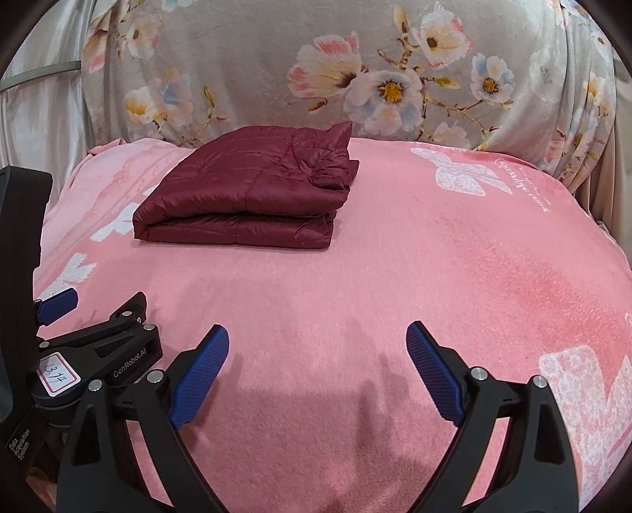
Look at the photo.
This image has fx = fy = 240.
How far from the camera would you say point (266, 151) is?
Estimated at 28.3 cm.

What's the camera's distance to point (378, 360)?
Its depth is about 14.2 cm.

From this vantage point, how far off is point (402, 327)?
Roughly 16.3 cm.

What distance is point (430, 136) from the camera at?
Somewhere near 57.1 cm.

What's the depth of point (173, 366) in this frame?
Around 7.1 cm.

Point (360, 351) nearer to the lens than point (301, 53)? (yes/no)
Yes

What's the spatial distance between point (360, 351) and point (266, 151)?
Roughly 25.4 cm.

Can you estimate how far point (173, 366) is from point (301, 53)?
Just about 60.5 cm.

